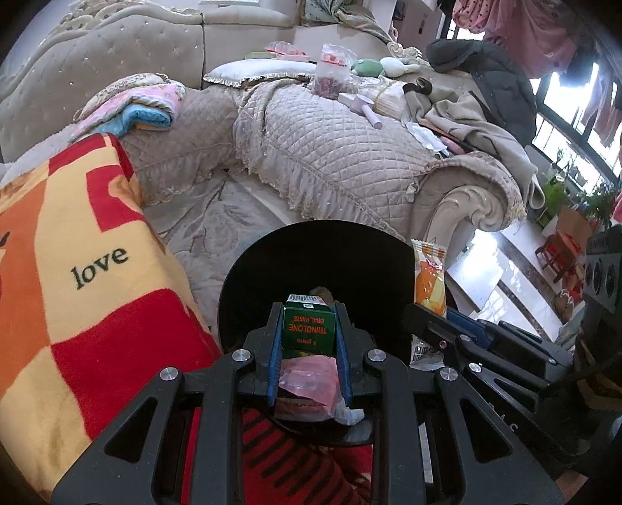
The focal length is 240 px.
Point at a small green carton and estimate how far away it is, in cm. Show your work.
Location: (307, 319)
Endpoints: (283, 325), (335, 325)
Apparent span = 335 - 283 = 52 px
Real span ≈ 2.4 cm
Depth = focal length * real span / apparent span = 240 * 2.4 / 52 = 11.1 cm
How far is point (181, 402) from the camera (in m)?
0.061
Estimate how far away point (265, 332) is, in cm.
9.7
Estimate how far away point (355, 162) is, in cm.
62.4
